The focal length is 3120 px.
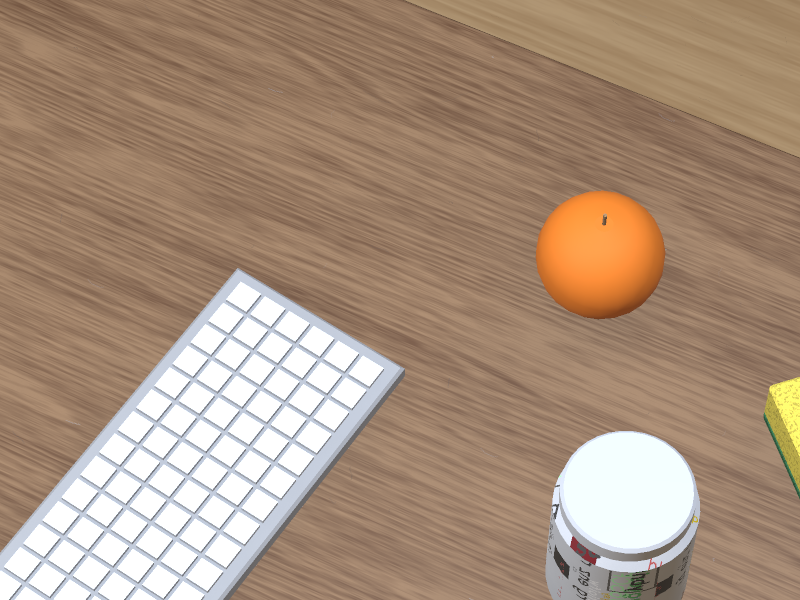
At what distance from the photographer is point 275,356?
1964mm

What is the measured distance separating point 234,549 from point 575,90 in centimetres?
41.2

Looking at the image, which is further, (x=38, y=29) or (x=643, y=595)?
(x=38, y=29)

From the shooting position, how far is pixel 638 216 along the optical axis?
1956 mm

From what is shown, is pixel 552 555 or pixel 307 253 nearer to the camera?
pixel 552 555

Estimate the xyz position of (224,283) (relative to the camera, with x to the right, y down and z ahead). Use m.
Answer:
(-0.113, -0.011, 2.010)

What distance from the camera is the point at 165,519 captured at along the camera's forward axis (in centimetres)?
190.6

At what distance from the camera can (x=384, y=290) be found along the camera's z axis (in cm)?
200.8

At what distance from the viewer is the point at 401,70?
209.5 centimetres

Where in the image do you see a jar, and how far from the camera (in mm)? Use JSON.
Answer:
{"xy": [622, 521], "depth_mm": 1797}

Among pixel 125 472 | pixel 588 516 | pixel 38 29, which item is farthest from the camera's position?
pixel 38 29

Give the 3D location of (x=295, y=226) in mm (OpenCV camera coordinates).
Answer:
(-68, -48, 2032)

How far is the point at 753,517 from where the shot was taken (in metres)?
1.93

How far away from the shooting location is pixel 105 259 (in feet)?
6.62

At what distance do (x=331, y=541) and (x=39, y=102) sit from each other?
380 millimetres

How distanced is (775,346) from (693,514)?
21.9 cm

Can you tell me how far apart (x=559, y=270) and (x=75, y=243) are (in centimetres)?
31.9

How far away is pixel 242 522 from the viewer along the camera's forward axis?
190.5 centimetres
